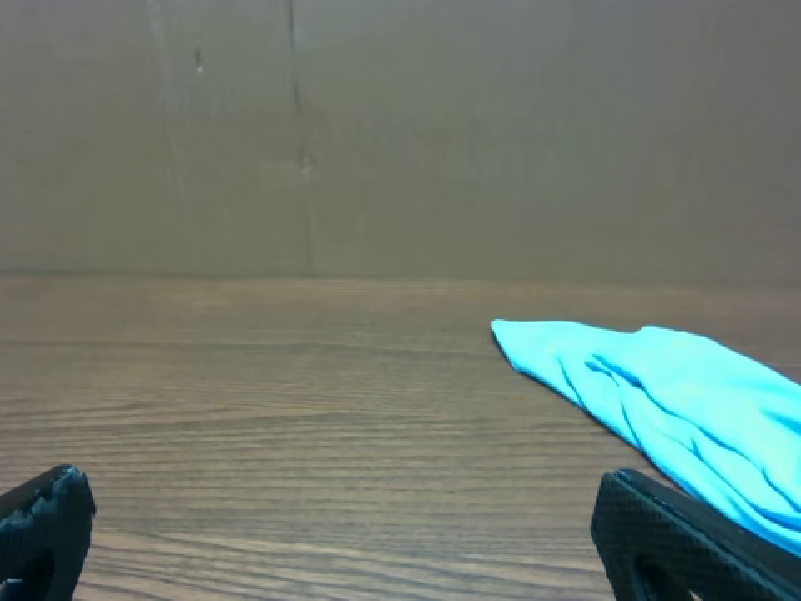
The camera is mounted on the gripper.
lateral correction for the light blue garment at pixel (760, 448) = right
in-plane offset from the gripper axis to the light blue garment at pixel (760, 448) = 25.8 cm to the right / 15.1 cm down
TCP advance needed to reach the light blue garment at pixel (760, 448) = 19.4 cm
